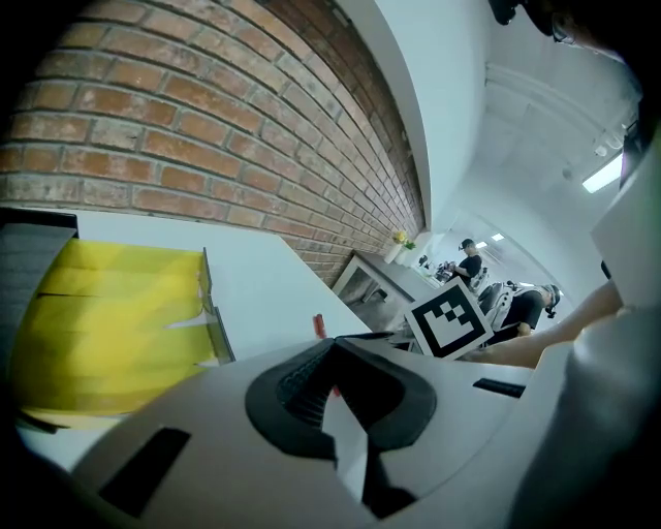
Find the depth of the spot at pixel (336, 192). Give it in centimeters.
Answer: About 60.3cm.
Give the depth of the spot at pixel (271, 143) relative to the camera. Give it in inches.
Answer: About 12.9in.
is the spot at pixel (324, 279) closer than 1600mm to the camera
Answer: Yes.
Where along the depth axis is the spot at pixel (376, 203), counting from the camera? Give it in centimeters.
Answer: About 86.9cm.
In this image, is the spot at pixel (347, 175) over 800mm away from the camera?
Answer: No.
